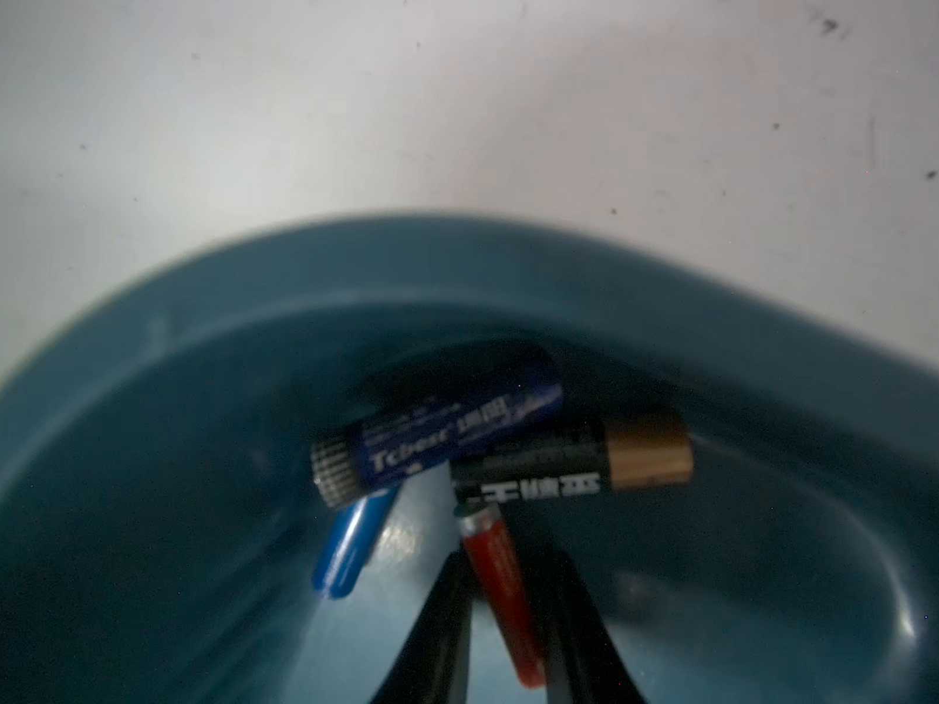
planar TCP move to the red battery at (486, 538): left 0.2 centimetres, up 1.9 centimetres
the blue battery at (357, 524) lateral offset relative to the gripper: left 3.1 centimetres
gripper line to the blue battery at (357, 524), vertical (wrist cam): up 1.6 centimetres
